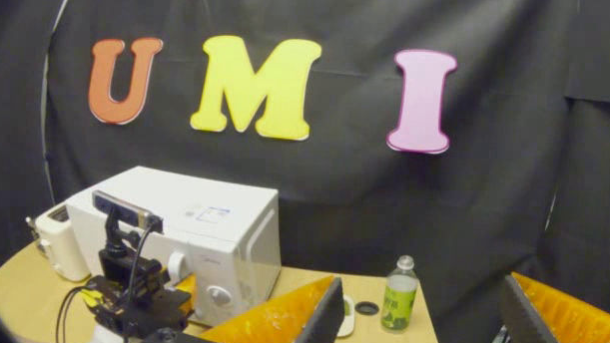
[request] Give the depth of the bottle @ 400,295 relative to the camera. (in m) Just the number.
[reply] 0.540
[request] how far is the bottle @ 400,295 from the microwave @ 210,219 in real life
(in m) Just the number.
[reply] 0.386
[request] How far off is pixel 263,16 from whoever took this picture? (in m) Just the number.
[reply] 0.800
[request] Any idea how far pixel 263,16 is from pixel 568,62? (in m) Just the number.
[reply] 0.897
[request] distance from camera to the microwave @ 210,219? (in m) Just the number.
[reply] 0.577
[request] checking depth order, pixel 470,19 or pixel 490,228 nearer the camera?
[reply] pixel 470,19
